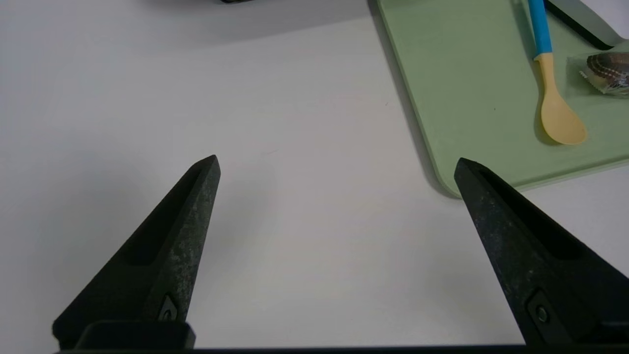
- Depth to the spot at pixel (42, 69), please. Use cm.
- 32.8 cm.
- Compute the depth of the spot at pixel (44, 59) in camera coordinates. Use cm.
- 33.1 cm.
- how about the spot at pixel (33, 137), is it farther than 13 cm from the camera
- Yes.
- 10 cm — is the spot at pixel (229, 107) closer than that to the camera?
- No.
